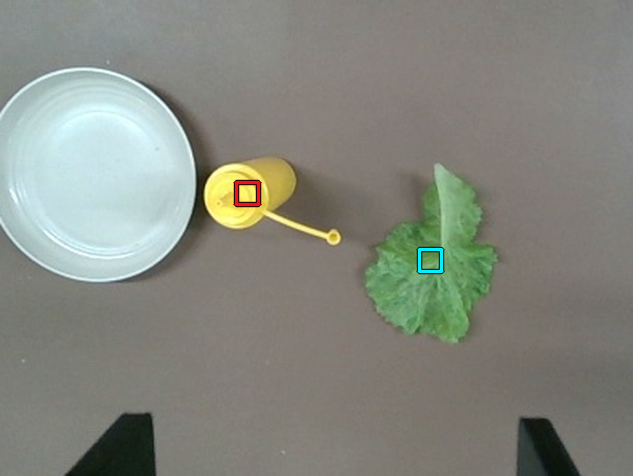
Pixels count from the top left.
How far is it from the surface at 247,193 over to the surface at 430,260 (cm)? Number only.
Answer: 20.4
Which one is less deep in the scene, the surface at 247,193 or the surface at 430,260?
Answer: surface at 247,193
